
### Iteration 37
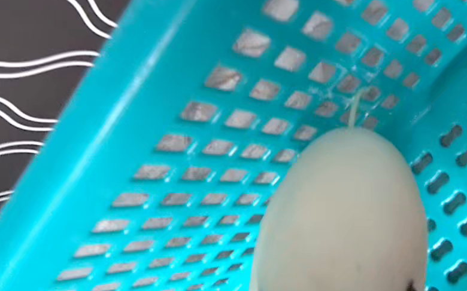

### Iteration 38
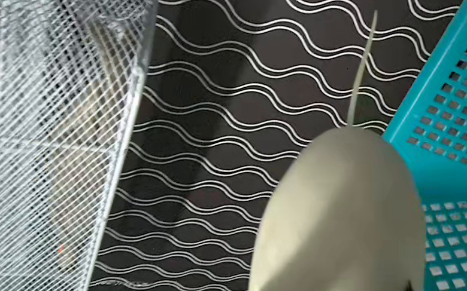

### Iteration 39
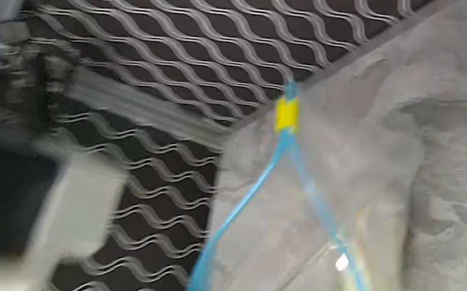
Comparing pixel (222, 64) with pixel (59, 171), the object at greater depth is pixel (222, 64).
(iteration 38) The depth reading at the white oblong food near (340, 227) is 88 millimeters.
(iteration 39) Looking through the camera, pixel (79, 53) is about 717 millimeters away.
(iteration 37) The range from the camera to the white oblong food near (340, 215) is 91 millimeters.
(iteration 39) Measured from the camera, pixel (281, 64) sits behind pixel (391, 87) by 196 millimeters.
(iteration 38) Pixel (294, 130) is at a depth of 490 millimeters.
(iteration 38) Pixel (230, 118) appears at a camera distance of 480 millimeters.
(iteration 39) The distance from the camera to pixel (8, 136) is 136 millimeters.
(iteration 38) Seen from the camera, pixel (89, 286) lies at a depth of 731 millimeters.
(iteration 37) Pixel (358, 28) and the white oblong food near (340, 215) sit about 45 millimeters from each other.
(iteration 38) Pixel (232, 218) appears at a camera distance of 618 millimeters.
